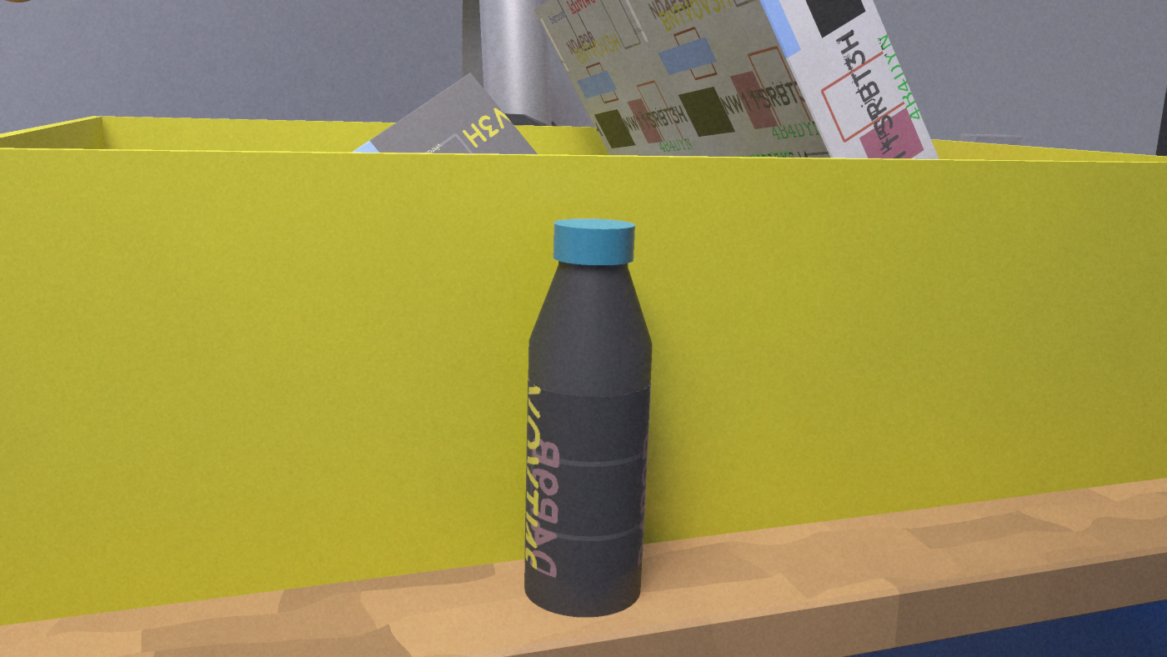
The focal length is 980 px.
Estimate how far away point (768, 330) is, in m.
0.432
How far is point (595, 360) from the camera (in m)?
0.349
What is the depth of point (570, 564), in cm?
36.8
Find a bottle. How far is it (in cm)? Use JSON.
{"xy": [588, 427], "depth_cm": 35.5}
